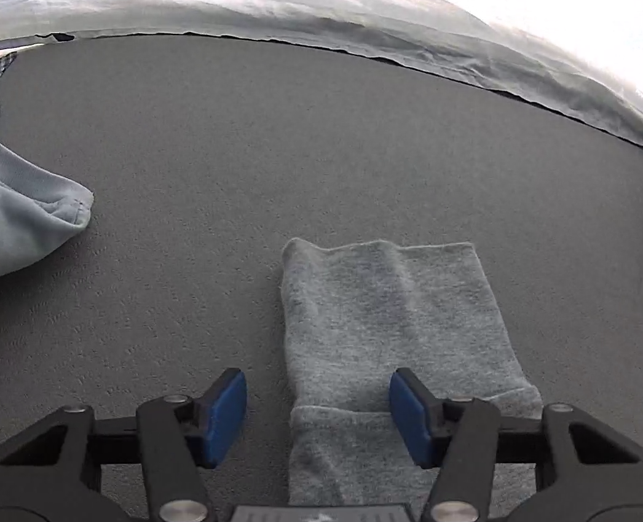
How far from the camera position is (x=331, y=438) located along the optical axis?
14.5cm

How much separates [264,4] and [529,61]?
0.747ft

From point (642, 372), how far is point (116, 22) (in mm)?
471

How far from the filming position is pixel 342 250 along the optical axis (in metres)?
0.20

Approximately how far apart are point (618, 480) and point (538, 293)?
0.16 m

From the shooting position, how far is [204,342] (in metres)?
0.18

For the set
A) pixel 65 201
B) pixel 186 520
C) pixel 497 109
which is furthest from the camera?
pixel 497 109

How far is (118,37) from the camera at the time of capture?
347mm

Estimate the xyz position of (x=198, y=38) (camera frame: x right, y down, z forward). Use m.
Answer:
(-0.103, -0.188, 0.345)

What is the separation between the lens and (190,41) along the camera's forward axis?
34.2 cm

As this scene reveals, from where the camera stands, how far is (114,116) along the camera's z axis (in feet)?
0.88

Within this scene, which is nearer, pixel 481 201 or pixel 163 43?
pixel 481 201

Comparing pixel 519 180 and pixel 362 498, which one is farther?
pixel 519 180

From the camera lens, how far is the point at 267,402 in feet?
0.54

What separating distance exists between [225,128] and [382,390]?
183 mm

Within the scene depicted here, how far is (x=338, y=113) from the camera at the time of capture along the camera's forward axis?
0.29m

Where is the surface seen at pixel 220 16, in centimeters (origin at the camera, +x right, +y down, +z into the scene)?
(-8.6, -21.0, 34.8)

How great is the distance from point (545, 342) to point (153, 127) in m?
0.25

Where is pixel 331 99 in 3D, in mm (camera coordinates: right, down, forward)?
(7, -109, 296)

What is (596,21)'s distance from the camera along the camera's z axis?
28.6 centimetres

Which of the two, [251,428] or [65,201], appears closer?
[251,428]

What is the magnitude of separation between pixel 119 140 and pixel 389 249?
0.17m

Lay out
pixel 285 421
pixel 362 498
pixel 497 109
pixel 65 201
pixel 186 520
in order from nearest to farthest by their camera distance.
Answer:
pixel 186 520
pixel 362 498
pixel 285 421
pixel 65 201
pixel 497 109
